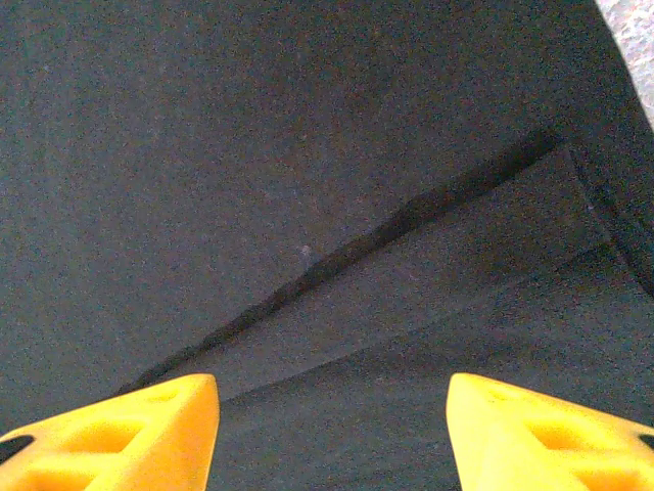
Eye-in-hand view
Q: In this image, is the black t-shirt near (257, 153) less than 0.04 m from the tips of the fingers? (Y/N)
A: N
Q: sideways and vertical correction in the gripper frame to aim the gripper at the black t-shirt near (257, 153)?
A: left 0.027 m / up 0.038 m
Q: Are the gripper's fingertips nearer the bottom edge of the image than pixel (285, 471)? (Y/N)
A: N
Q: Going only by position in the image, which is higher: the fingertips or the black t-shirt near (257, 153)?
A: the black t-shirt near (257, 153)
